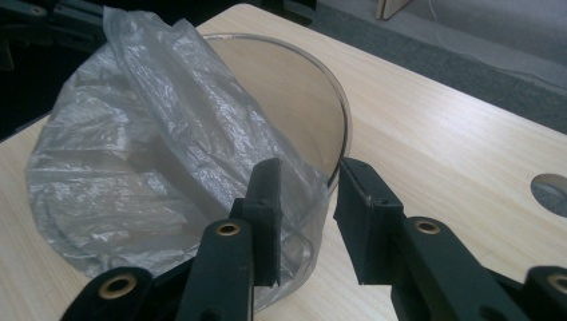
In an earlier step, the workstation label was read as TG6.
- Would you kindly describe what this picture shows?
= A dark two-fingered gripper is positioned at the rim of a round, see-through container with a thin grey plastic bag draped over it, all on a light wood-look table.
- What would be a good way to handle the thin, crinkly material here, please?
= Please pinch it gently and pull slowly so that it doesn't tear.
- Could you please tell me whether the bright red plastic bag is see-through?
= The plastic bag is actually a translucent grey rather than bright red, so you can partly see through it.
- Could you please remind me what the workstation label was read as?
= The workstation label was read as TG6.
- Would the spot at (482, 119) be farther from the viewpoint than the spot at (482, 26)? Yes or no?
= no
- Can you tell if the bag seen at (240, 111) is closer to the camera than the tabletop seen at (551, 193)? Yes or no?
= yes
